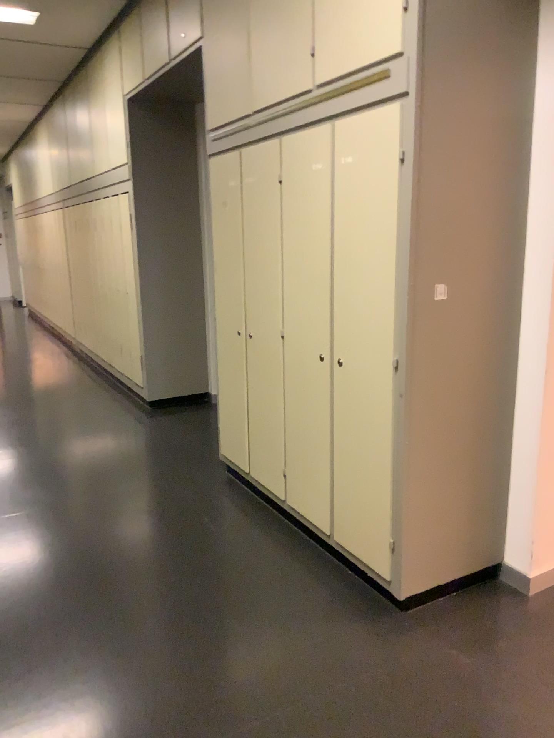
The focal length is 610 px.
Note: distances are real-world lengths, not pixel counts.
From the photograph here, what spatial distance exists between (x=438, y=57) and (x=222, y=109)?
4.51 ft

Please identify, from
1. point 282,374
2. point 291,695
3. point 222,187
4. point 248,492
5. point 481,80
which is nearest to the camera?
point 291,695

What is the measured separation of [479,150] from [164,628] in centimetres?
204

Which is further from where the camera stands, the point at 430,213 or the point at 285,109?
the point at 285,109

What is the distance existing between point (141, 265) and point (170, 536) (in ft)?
8.40

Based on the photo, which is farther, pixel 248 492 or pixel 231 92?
pixel 248 492

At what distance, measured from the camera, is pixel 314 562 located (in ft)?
8.87

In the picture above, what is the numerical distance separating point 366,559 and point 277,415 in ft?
2.71

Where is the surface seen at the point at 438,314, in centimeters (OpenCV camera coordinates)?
(57, -16, 214)

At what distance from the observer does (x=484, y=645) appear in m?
2.13

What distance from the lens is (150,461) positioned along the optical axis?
391 cm

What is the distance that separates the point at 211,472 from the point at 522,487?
190cm

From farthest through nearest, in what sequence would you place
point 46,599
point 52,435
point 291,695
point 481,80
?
1. point 52,435
2. point 46,599
3. point 481,80
4. point 291,695

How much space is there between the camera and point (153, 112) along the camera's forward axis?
15.4ft

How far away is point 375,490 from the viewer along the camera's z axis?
7.58 ft

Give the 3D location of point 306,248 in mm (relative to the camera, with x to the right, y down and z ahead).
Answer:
(125, -471, 2545)

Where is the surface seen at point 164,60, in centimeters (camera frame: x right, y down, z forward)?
(-69, -186, 379)

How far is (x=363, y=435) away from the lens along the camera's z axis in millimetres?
2326

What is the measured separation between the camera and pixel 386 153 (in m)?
2.05

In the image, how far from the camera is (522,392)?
2348 mm

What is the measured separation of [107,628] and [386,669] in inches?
40.0

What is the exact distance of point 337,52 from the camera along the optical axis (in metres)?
2.25
